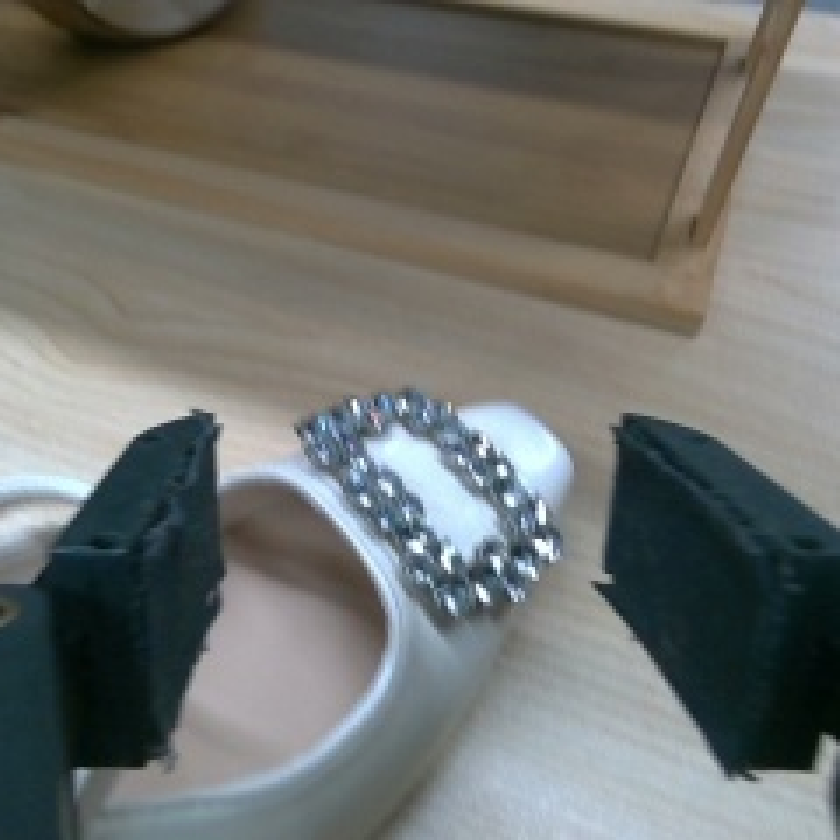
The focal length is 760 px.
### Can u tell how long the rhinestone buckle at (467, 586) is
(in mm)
About 56 millimeters.

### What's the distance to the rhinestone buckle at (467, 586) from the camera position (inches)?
Looks like 5.7 inches.

